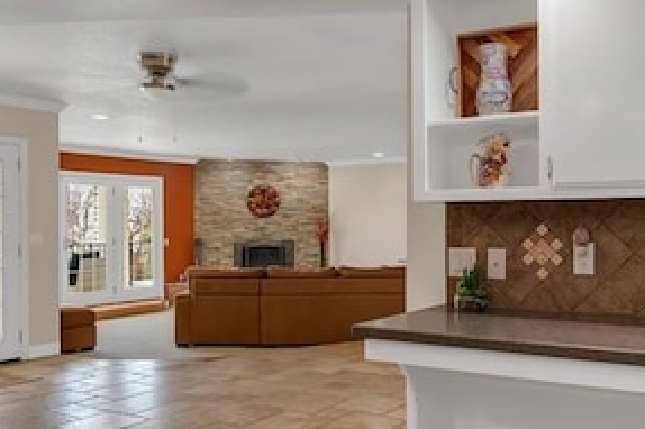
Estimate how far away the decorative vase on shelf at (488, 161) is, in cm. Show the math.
Edge pixels: (493, 134), (493, 188)
Physical span: about 20.6 cm
Apparent span = 188 - 134 = 54 px
Focal length: about 680 px
Distance from the camera = focal length * physical span / apparent span = 680 * 20.6 / 54 = 259.4 cm
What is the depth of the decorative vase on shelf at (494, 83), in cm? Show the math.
Edge pixels: (494, 41), (493, 115)
Physical span: about 28.2 cm
Apparent span = sqrt((494 - 493)^2 + (115 - 41)^2) = 74 px
Distance from the camera = focal length * physical span / apparent span = 680 * 28.2 / 74 = 259.1 cm
